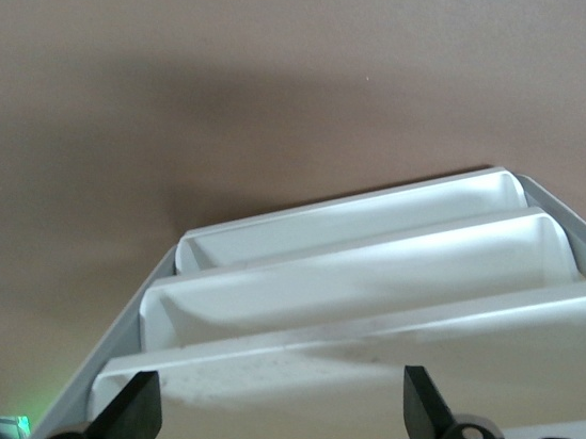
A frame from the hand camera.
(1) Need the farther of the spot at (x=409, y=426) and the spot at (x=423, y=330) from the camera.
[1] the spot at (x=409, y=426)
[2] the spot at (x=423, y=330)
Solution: [2] the spot at (x=423, y=330)
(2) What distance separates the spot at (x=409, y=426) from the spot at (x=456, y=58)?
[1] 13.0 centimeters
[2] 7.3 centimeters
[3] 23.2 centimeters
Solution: [3] 23.2 centimeters
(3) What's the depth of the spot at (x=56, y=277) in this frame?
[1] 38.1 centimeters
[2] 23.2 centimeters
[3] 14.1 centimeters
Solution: [1] 38.1 centimeters
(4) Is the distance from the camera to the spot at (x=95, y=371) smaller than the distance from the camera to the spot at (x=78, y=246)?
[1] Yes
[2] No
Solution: [1] Yes
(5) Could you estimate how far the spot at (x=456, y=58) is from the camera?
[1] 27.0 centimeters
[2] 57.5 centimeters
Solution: [1] 27.0 centimeters
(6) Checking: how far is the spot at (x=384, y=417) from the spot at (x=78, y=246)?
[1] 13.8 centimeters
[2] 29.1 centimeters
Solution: [2] 29.1 centimeters
